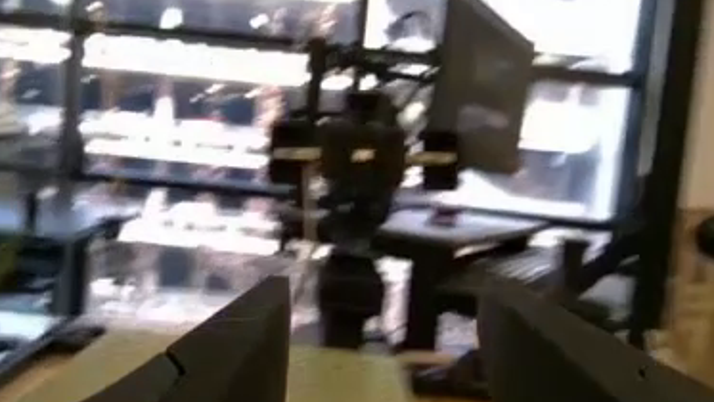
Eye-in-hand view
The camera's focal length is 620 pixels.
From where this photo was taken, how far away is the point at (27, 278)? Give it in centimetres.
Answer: 256.3 cm
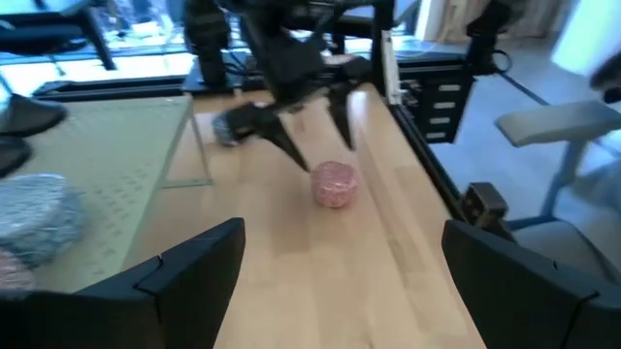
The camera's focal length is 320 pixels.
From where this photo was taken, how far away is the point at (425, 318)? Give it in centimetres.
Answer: 31.5 cm
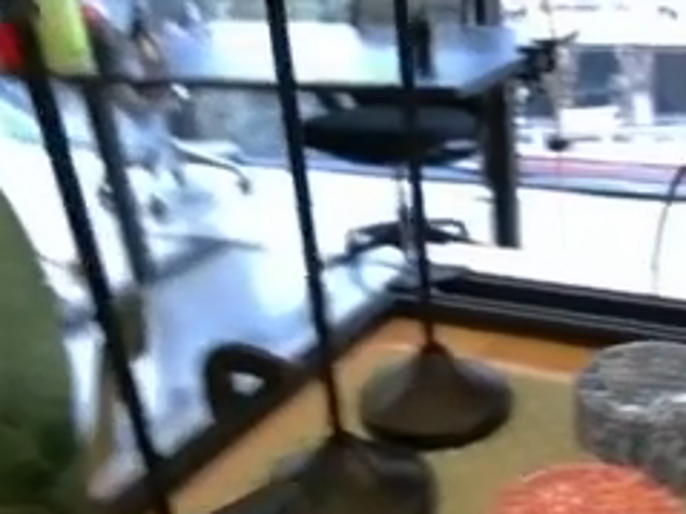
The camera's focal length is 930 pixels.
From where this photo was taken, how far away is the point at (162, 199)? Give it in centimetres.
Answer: 425.6 cm
